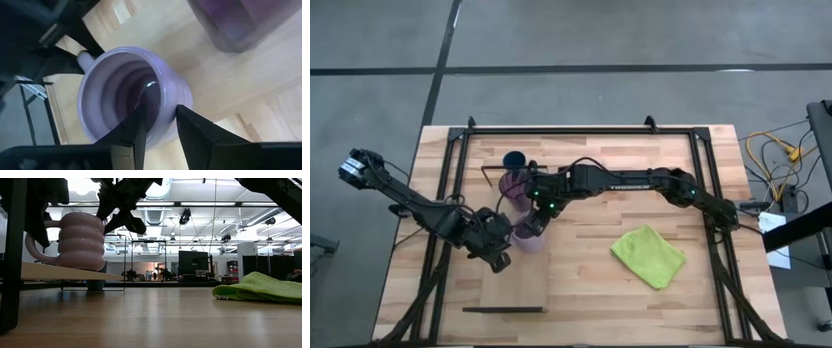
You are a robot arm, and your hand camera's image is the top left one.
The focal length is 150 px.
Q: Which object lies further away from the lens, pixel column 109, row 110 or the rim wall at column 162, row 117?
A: Pixel column 109, row 110
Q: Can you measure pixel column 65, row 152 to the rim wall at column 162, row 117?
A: 0.064 metres
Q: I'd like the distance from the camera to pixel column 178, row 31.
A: 0.204 metres
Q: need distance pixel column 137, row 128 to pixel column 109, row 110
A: 0.077 metres
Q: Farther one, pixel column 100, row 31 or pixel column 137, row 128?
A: Pixel column 100, row 31
